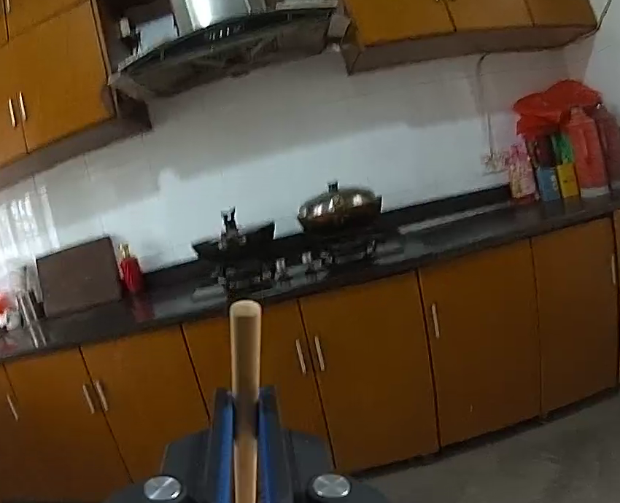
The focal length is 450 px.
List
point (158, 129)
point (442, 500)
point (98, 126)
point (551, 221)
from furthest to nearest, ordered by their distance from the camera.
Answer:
point (158, 129) > point (98, 126) > point (551, 221) > point (442, 500)

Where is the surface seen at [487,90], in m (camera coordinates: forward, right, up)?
(1.806, 0.807, 0.720)

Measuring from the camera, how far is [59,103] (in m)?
1.406

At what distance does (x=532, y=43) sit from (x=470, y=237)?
103.9 cm

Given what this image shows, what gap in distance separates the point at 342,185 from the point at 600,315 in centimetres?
113.8

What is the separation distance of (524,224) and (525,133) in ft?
1.939

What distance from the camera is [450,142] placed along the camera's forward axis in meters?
1.827

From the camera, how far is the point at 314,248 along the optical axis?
158.8cm

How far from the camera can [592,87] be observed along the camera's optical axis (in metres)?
1.652

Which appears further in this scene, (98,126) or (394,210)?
(394,210)

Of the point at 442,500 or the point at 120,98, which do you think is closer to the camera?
the point at 442,500

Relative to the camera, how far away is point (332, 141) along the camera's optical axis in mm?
1818

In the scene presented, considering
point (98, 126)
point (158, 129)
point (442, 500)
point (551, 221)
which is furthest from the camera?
point (158, 129)

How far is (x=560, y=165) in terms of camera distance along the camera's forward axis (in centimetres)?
163.8

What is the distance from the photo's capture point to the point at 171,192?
1.821 m

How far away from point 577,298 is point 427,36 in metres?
1.035

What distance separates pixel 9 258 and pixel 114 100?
40.93 inches

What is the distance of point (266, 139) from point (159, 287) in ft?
2.493

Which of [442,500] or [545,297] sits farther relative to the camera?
[545,297]

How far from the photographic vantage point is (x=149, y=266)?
184.7 cm

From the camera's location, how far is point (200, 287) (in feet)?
5.196

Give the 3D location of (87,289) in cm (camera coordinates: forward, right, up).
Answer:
(178.0, -96.7, -15.7)

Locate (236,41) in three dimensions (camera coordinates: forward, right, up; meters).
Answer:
(1.380, -0.224, 0.710)
